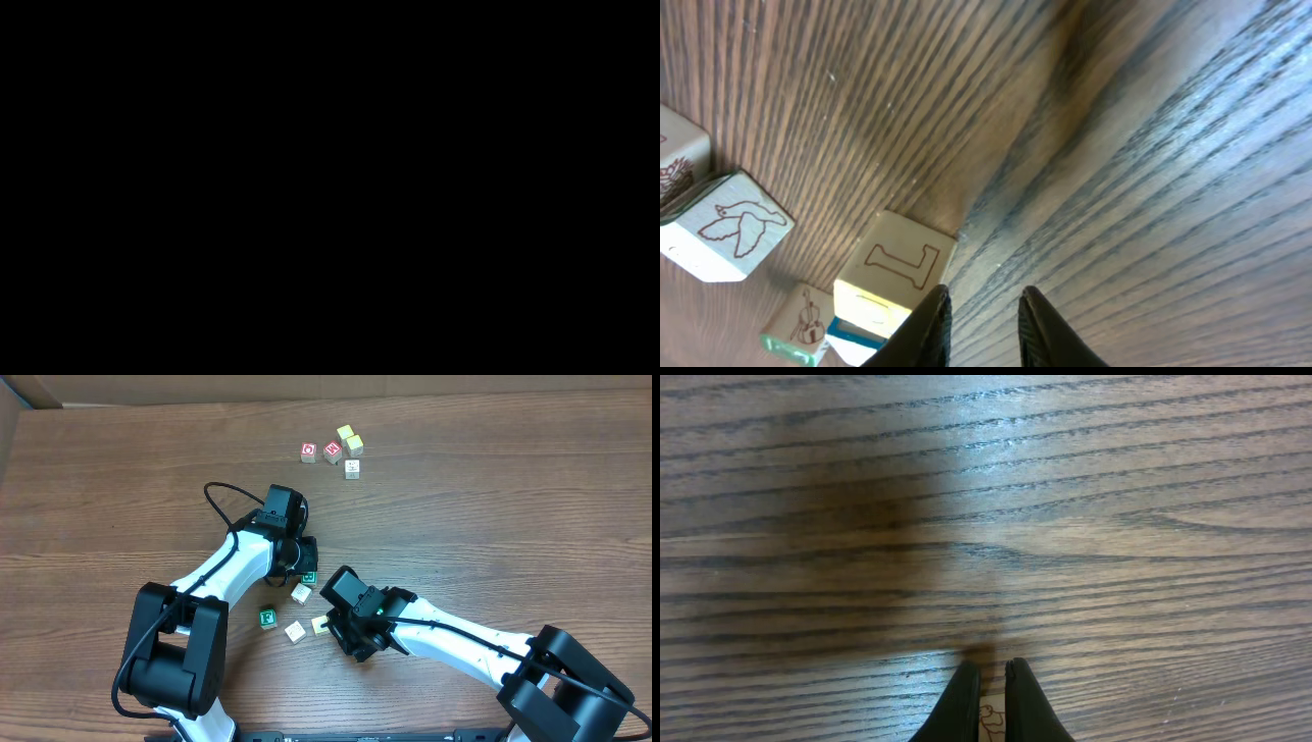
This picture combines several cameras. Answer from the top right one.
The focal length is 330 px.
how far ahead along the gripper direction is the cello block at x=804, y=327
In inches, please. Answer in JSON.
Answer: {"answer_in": 2.1}
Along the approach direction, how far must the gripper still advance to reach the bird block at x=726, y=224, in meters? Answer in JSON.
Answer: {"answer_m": 0.031}
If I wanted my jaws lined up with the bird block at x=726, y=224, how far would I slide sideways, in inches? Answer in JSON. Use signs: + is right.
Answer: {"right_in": -3.7}
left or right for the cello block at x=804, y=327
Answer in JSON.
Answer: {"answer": "left"}
